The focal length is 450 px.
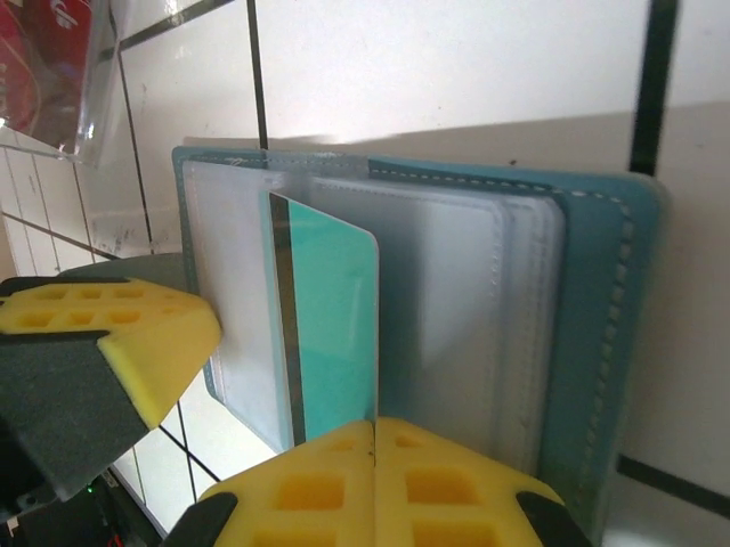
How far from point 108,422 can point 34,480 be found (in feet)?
0.110

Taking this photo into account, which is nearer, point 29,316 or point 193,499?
point 29,316

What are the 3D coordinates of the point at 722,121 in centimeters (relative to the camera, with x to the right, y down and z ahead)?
(4.8, -2.1, 6.0)

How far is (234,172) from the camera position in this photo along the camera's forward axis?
13.0 cm

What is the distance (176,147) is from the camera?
16.6 centimetres

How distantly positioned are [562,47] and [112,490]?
44.6 centimetres

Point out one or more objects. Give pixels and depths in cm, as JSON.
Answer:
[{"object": "half-out teal card", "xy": [335, 331], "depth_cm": 10.7}]

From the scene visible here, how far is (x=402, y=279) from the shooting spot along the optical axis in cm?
9.2

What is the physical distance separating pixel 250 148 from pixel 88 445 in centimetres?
10.2

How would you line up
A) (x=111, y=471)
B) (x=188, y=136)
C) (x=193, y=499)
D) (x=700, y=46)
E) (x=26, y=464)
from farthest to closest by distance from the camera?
(x=111, y=471) → (x=193, y=499) → (x=188, y=136) → (x=26, y=464) → (x=700, y=46)

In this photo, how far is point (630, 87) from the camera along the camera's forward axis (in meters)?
0.067

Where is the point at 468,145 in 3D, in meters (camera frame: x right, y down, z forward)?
(0.020, -0.026, 0.087)

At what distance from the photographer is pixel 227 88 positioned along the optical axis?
5.46 inches

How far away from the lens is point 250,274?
0.135m

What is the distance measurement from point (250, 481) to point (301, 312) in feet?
0.181

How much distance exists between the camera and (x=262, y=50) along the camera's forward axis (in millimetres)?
123

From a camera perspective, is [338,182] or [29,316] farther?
[29,316]

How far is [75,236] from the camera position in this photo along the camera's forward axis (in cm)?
30.1
